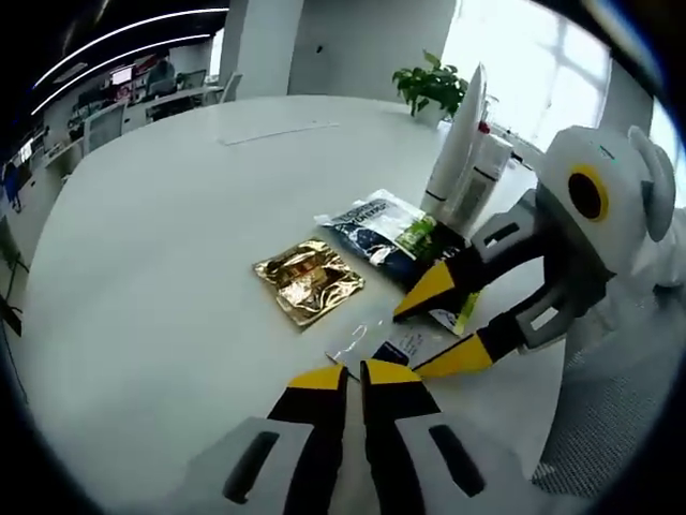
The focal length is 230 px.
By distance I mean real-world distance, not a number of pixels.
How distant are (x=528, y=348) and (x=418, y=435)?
0.288 feet

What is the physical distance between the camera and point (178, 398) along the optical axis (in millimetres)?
86

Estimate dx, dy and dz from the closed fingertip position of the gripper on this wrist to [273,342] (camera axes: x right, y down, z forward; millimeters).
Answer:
(-43, 2, 4)

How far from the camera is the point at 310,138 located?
1.272ft

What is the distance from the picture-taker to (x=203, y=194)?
219 millimetres

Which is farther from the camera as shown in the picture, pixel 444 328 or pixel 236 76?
pixel 236 76

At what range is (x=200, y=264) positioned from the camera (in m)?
0.156

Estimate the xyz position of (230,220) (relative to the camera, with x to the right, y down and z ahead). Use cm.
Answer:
(-11.2, -3.6, 19.6)

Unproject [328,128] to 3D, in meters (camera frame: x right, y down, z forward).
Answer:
(-0.044, -0.300, 0.466)

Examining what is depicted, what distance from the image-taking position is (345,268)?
0.180 meters

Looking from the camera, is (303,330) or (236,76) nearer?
(303,330)

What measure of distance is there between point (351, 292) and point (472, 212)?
0.161 meters

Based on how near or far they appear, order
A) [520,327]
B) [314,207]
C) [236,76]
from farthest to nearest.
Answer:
[236,76]
[314,207]
[520,327]

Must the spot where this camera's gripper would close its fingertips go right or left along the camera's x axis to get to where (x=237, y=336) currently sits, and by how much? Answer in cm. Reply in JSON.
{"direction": "left", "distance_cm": 6.7}

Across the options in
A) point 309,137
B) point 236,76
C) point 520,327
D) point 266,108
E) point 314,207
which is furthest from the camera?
point 236,76

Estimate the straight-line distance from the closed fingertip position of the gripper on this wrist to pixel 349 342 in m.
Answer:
0.015

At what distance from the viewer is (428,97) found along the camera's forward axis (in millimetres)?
737

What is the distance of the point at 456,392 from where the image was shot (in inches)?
4.77

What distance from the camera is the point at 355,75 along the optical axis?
7.253 feet

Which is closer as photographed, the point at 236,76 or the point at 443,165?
the point at 443,165

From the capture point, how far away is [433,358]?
4.62 inches

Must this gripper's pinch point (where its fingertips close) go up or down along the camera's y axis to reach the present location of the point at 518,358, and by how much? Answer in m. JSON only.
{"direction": "down", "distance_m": 0.038}

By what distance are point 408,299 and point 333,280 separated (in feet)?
0.190

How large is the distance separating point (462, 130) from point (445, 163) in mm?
42

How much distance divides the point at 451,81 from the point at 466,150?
867 mm

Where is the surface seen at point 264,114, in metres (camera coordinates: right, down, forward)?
(-0.236, -0.406, 0.520)

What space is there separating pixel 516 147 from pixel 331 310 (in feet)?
5.609
